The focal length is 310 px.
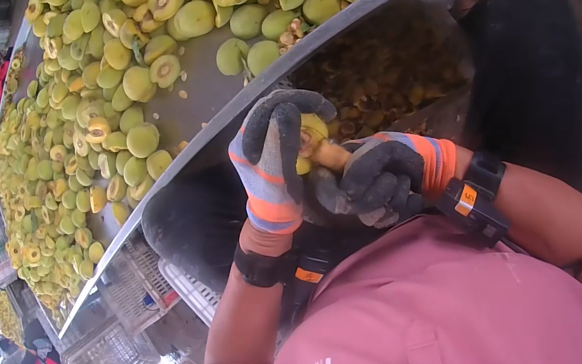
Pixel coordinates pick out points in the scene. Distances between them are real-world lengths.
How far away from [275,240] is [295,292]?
0.275 feet

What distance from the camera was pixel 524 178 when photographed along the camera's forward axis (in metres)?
0.228

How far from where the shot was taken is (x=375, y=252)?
31.9 centimetres

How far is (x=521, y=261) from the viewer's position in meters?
0.171

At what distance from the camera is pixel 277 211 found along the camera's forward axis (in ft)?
0.871

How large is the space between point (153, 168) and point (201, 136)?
5.75 inches

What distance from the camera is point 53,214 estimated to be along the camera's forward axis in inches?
30.73

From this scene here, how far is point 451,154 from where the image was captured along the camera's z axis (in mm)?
265

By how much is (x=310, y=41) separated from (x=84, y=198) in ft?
2.221

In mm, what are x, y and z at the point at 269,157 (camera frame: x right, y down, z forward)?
(-17, -19, 241)

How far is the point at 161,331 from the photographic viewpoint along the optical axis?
1467 millimetres

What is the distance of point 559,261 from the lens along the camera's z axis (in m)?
0.197

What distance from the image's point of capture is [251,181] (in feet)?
0.843

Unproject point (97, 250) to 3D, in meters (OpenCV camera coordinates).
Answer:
(-0.548, 0.162, 0.713)

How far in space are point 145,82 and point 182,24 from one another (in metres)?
0.127

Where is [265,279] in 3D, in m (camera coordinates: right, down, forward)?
(-0.028, 0.102, 0.309)
